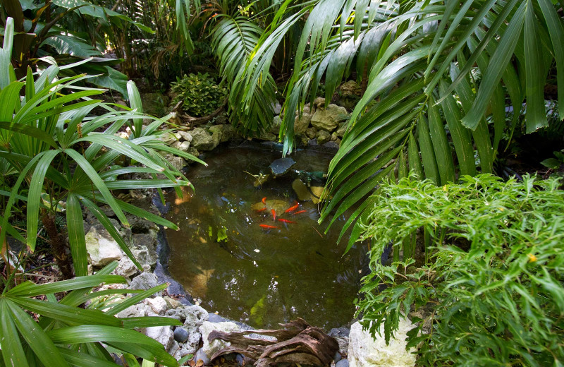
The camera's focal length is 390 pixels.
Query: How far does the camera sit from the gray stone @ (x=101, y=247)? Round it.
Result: about 244 cm
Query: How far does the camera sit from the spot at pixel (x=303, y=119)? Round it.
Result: about 446 cm
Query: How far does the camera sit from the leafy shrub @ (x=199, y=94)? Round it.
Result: about 432 cm
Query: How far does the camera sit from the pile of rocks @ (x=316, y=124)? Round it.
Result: about 442 cm
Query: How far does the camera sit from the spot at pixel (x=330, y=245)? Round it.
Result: about 289 cm
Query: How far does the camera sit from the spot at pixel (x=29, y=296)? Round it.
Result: about 128 cm
